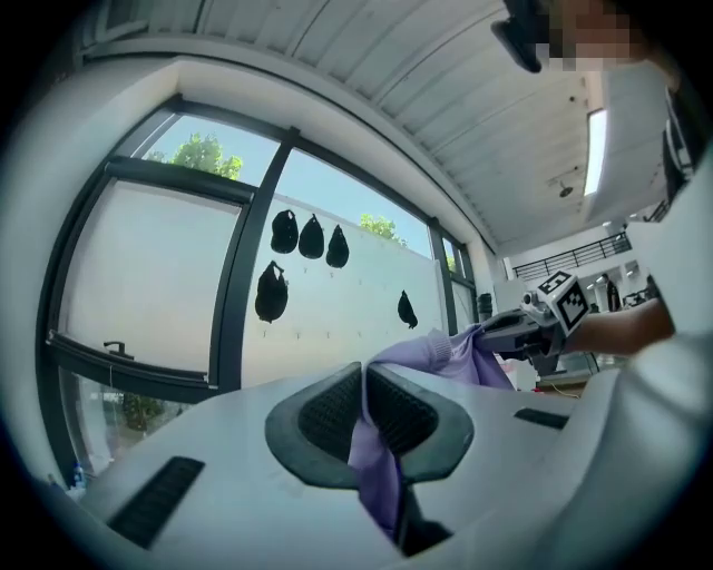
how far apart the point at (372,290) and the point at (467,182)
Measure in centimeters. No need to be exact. It's about 177 centimeters.
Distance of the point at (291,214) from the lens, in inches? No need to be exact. Close to 32 inches.
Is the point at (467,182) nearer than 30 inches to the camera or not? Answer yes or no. No
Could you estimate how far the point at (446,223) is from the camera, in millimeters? 1903 millimeters, roughly.
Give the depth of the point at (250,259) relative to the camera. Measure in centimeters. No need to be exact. The camera is 57 centimeters from the point at (250,259).
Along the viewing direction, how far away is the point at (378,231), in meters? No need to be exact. The depth is 1.24 meters.
